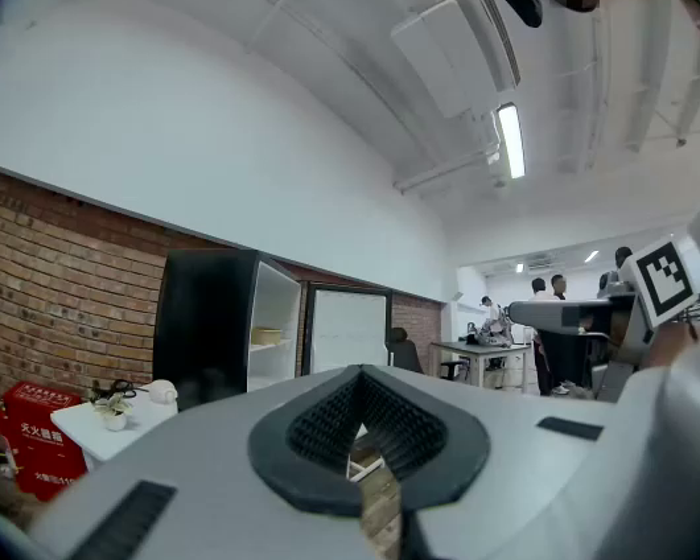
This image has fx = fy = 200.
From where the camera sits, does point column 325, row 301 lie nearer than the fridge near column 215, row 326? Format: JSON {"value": false}
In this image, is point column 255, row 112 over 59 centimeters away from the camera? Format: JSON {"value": true}
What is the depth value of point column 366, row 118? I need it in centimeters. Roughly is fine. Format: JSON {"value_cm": 179}
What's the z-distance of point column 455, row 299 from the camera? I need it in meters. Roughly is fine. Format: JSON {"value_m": 3.38}
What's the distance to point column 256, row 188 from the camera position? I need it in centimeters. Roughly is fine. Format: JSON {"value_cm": 114}
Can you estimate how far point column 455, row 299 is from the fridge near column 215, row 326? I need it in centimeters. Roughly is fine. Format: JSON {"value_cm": 370}
